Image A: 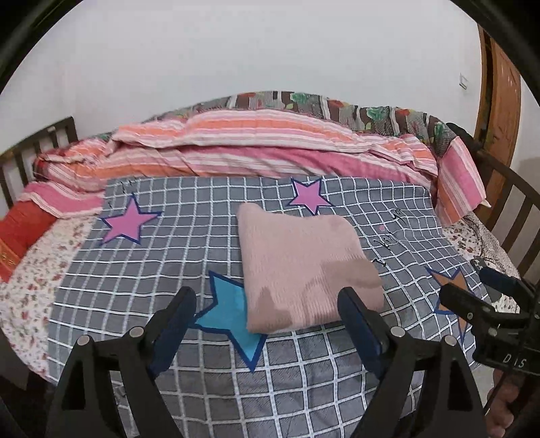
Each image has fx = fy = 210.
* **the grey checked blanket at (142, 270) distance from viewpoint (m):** 0.325
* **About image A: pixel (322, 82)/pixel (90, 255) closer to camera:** pixel (90, 255)
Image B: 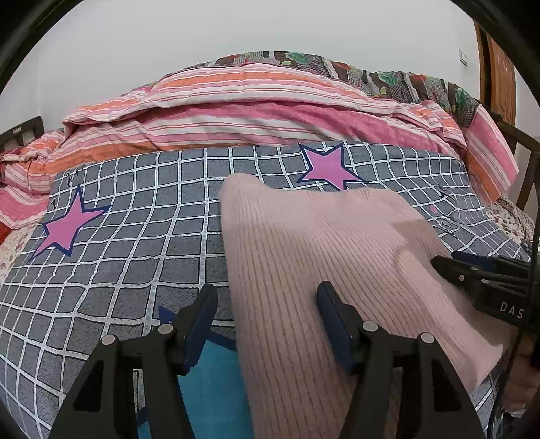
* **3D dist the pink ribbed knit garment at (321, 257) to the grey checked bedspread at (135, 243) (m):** 0.201
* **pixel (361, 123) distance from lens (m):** 0.335
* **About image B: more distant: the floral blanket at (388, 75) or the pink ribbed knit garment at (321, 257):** floral blanket
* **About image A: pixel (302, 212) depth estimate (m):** 0.489
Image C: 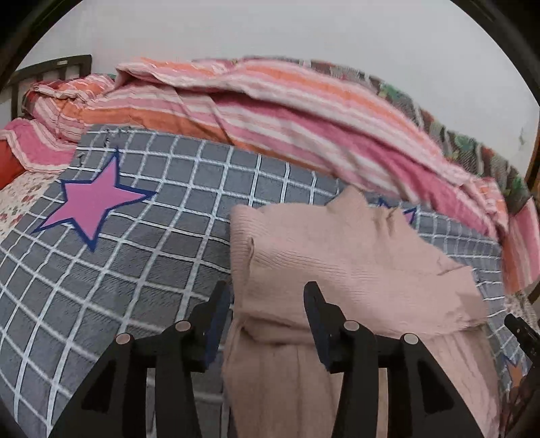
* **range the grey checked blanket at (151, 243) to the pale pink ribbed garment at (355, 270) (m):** 0.204
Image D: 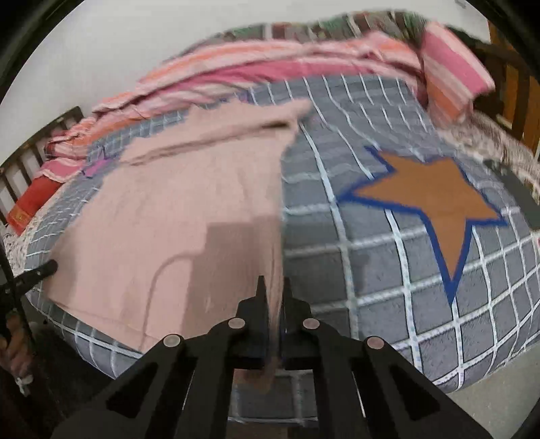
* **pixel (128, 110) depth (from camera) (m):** 0.462
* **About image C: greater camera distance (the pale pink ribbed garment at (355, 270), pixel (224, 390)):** pale pink ribbed garment at (355, 270)
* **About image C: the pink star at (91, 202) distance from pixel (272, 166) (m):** 0.255
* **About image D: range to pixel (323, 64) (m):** 0.366
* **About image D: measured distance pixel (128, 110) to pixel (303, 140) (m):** 0.612
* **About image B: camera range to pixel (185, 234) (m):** 0.226
